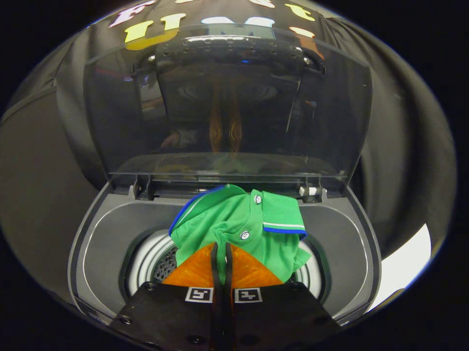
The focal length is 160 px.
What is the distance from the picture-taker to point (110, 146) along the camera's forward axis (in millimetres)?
144

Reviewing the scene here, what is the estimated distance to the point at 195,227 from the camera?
5.53 inches

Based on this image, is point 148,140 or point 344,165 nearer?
point 148,140

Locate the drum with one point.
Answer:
[148,263]

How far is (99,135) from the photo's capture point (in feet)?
0.44

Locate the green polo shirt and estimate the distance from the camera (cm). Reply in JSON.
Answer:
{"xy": [246, 224], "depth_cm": 13.5}

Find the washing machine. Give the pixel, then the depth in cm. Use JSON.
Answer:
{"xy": [104, 253], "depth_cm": 12.1}

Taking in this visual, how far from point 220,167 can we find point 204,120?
0.06 meters

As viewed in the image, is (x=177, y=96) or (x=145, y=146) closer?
(x=177, y=96)

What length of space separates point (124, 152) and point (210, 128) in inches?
4.09

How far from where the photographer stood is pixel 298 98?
127 millimetres

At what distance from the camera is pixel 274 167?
0.582 feet

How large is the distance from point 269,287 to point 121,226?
18.6 centimetres

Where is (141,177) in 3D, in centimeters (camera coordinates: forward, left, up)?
(16.7, 11.1, -0.2)

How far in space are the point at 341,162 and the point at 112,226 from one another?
0.979 feet

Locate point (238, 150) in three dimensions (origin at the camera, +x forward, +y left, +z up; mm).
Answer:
(162, -4, 30)

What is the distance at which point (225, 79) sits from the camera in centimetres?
11.4

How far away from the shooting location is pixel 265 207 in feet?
0.48

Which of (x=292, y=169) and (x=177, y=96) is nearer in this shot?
(x=177, y=96)

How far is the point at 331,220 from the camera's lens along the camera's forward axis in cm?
17.3
